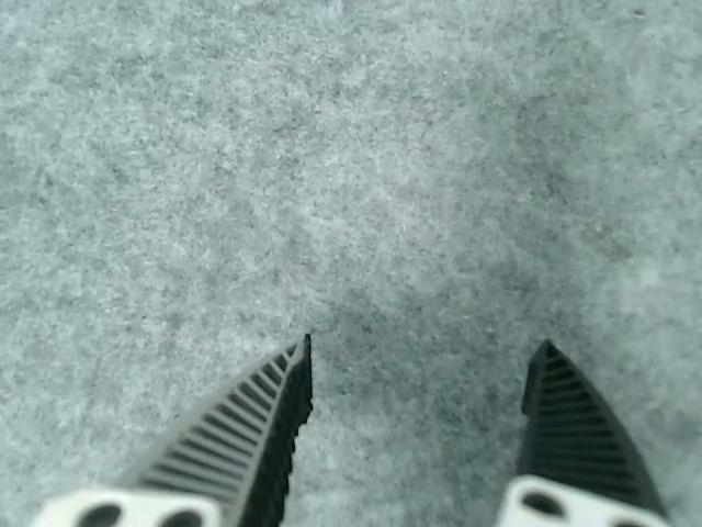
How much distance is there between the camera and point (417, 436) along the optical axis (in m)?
0.143

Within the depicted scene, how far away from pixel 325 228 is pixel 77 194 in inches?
2.96

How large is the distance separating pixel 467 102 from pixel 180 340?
0.370 ft

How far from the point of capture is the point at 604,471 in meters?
0.081

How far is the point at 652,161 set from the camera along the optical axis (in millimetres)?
152

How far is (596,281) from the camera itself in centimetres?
14.8

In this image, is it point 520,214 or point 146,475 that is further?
point 520,214

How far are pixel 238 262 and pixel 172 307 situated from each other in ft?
0.076

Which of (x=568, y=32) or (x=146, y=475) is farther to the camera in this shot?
(x=568, y=32)

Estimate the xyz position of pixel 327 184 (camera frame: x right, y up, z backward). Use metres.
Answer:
(-0.006, 0.024, -0.151)

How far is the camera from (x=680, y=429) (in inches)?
5.66

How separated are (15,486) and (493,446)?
137mm

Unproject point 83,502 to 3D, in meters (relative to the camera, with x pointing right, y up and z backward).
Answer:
(-0.037, -0.033, -0.069)

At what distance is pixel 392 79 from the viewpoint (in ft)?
0.507

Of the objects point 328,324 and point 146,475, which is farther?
point 328,324

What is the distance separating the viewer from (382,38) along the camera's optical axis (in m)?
0.156

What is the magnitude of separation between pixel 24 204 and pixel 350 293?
3.99 inches

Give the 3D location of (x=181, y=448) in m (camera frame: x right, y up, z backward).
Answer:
(-0.029, -0.031, -0.086)

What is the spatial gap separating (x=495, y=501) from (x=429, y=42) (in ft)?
0.454

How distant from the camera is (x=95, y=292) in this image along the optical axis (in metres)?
0.147

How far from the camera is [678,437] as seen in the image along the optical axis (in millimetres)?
144
